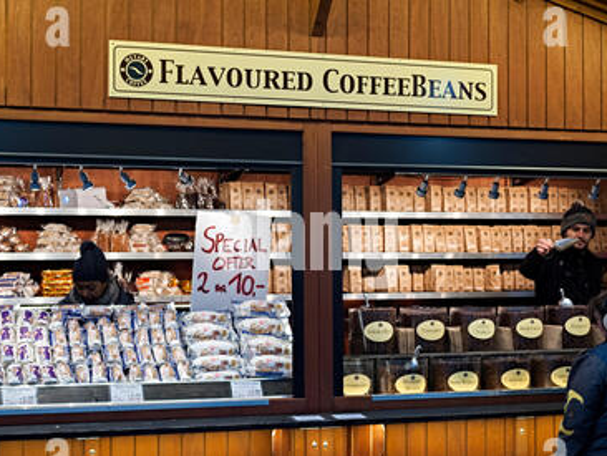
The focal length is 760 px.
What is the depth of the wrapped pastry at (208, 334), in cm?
359.4
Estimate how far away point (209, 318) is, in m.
3.65
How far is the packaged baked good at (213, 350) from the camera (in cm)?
355.9
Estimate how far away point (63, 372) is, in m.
3.31
